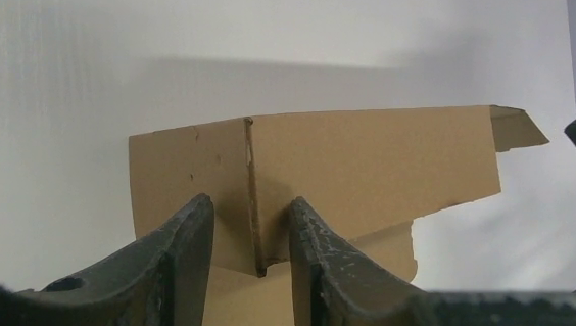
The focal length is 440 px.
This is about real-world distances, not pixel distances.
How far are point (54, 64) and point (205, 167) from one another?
8.7cm

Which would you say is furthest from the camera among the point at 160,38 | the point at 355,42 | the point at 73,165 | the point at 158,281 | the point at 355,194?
the point at 355,42

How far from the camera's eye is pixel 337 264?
88mm

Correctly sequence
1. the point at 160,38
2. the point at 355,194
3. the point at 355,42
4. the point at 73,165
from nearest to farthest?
the point at 355,194 → the point at 73,165 → the point at 160,38 → the point at 355,42

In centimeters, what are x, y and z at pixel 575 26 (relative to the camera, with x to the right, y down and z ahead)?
(46.0, -22.0, 71.5)

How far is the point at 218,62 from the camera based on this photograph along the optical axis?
237mm

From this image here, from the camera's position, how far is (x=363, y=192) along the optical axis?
16.8 centimetres

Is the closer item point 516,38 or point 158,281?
point 158,281

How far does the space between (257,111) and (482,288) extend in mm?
318

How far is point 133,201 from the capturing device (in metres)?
0.201

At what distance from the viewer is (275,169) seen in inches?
5.51

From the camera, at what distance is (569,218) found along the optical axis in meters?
0.631

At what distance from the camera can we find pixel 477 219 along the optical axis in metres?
0.439

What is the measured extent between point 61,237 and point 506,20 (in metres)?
0.514

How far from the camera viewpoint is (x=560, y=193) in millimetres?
608

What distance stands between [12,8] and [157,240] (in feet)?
0.444

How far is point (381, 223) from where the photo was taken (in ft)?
0.575

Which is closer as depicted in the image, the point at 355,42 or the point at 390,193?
the point at 390,193

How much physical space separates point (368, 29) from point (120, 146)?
212 millimetres

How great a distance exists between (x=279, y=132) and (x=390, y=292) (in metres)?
0.079

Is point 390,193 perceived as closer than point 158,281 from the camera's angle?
No

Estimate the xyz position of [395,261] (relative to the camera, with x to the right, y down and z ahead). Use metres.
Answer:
(0.082, 0.074, 0.342)

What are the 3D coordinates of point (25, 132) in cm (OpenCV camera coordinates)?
(-10.7, -1.2, 17.2)
